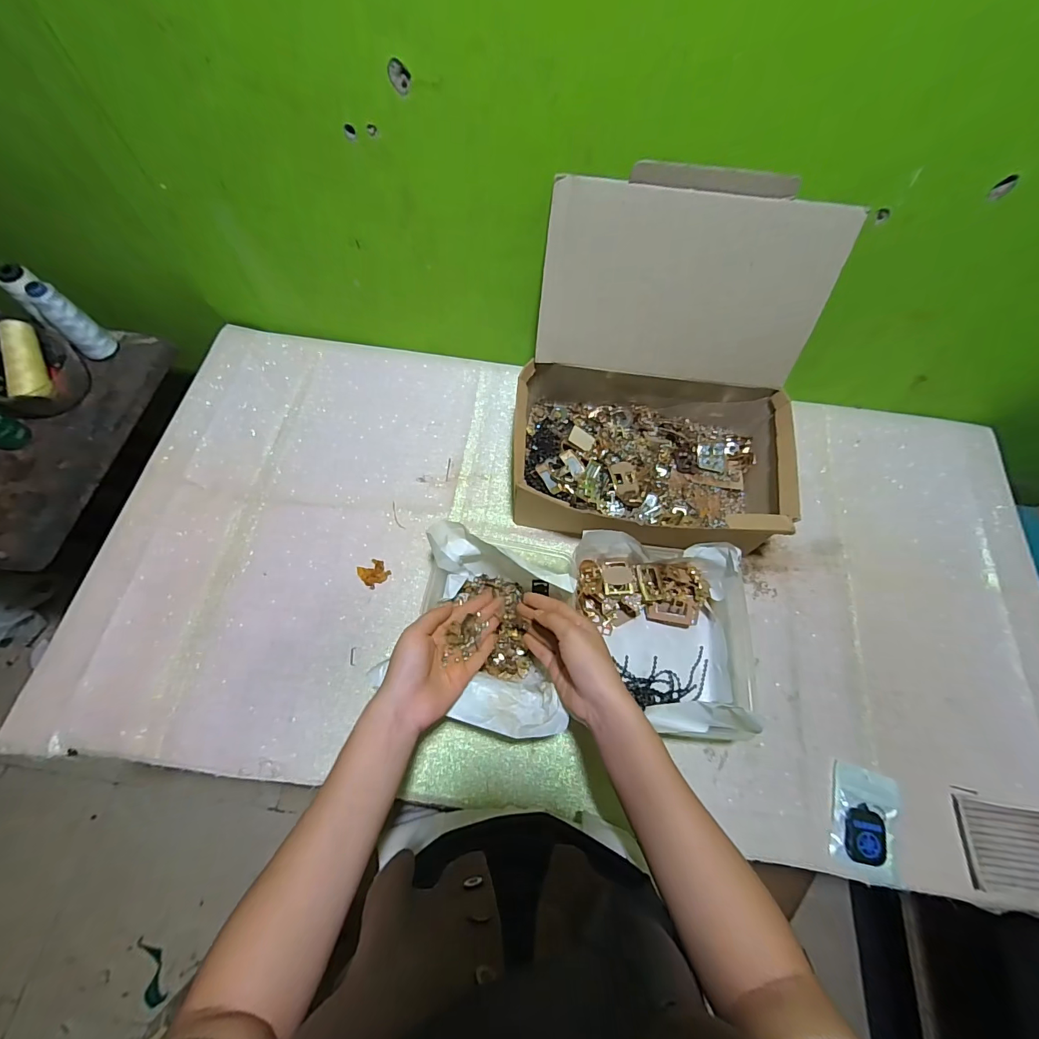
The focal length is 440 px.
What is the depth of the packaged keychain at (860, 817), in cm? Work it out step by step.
Opposite edges: (865, 768), (864, 882)
Physical size ≈ 12.2 cm
Size in the image = √((865 − 864)² + (882 − 768)²) = 114 px
Depth = focal length × physical size ÷ size in the image = 440 × 12.2 ÷ 114 = 47.1 cm
